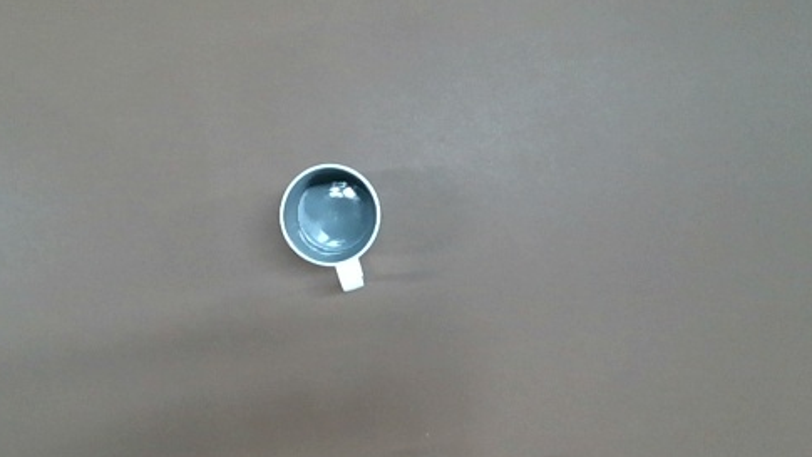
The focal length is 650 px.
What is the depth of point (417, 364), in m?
0.638
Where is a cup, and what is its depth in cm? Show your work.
Location: (328, 213)
Edges: (280, 209), (375, 237)
Span in pixels = √((375 - 280)² + (237 - 209)²) = 99 px
Physical span ≈ 9.1 cm
Depth = focal length × physical span / span in pixels = 650 × 9.1 / 99 = 59.7 cm
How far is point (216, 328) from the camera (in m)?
0.640
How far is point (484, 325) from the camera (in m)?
0.631
